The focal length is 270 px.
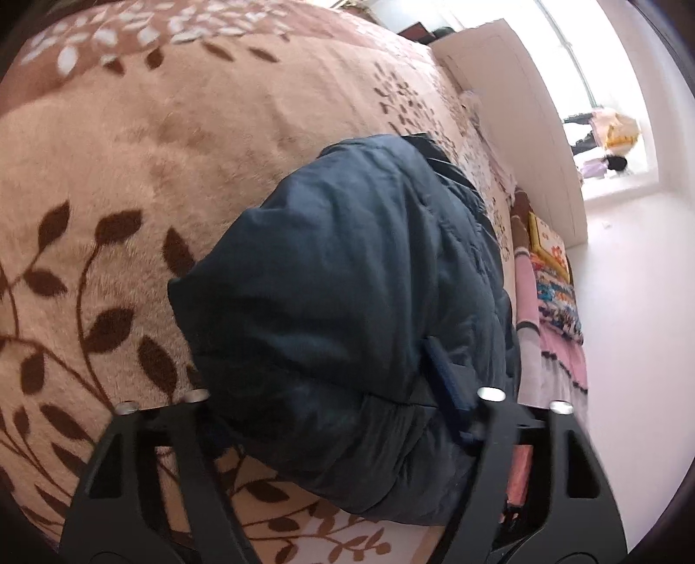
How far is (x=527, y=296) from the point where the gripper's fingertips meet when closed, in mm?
972

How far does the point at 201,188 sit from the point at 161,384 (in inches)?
4.10

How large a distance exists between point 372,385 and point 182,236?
0.373 ft

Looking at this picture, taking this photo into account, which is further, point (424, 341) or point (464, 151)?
point (464, 151)

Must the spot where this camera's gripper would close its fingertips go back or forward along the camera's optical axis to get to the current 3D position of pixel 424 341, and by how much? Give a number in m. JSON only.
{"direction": "back", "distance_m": 0.022}

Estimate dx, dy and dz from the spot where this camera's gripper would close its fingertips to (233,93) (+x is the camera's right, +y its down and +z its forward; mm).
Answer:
(-80, -173, 17)

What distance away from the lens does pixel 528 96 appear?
100.1 cm

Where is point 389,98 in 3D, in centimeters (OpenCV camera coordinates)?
(7.4, -28.5, 34.0)

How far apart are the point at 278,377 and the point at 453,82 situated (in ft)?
5.569

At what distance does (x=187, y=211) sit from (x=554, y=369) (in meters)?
1.113

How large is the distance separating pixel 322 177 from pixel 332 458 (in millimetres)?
110

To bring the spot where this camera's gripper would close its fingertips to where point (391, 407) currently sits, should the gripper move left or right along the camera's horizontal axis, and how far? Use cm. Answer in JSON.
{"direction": "right", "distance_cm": 2.0}

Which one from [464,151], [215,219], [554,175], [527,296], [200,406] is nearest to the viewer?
[200,406]

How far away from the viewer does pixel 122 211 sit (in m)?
0.093

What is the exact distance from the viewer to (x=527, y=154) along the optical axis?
1.254m

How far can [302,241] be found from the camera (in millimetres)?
85

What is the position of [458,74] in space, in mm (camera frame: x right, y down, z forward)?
(705, -1253, 1137)

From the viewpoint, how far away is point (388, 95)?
339mm

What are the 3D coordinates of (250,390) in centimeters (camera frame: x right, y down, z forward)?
(-2.8, 3.4, 7.3)

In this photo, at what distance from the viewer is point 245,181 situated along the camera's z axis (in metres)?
0.147

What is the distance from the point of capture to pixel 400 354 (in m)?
0.099

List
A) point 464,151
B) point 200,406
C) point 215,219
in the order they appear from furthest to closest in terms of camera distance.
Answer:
1. point 464,151
2. point 215,219
3. point 200,406

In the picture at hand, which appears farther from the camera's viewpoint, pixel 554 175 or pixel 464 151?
pixel 554 175

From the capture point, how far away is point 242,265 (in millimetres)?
77

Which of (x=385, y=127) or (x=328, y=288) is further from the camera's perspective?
(x=385, y=127)

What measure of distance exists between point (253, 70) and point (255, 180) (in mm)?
117

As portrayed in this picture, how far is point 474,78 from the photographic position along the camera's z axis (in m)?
1.106
